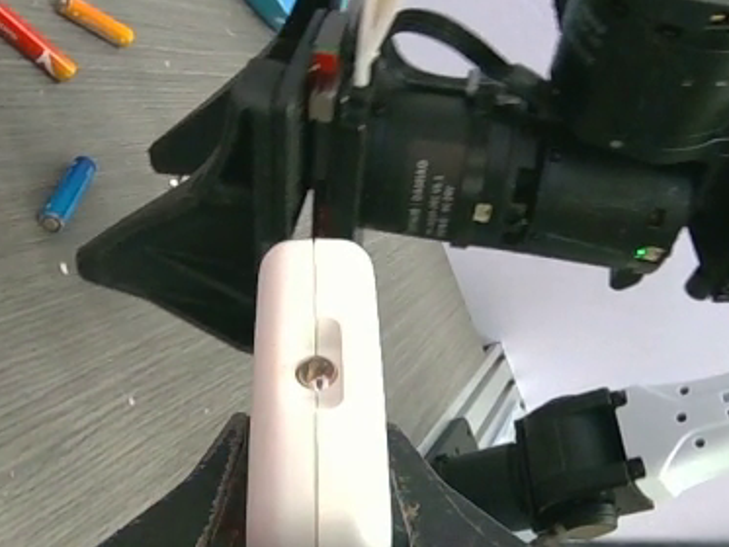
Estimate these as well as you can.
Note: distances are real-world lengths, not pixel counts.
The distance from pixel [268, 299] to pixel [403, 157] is 0.153 m.
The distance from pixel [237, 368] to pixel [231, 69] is 0.213 m.
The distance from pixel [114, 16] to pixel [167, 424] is 0.220 m.
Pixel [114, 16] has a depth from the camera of 0.410 m.
